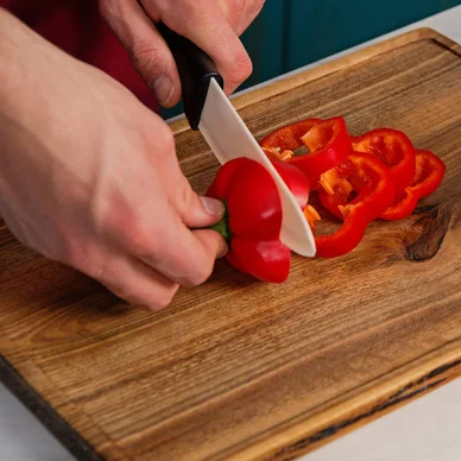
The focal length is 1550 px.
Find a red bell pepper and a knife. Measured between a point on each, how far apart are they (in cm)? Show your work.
Red bell pepper: pixel (256, 215), depth ≈ 77.6 cm
Knife: pixel (231, 131), depth ≈ 79.2 cm
Gap across the image ≈ 4.5 cm
Depth gap = 79.2 - 77.6 = 1.6 cm
Straight-line distance = sqrt(gap across the image^2 + depth gap^2) = sqrt(4.5^2 + 1.6^2) = 4.8 cm
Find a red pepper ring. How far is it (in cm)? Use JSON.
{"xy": [358, 206], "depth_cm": 82.6}
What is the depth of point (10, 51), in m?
0.695
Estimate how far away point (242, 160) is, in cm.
78.8
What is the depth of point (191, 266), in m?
0.748
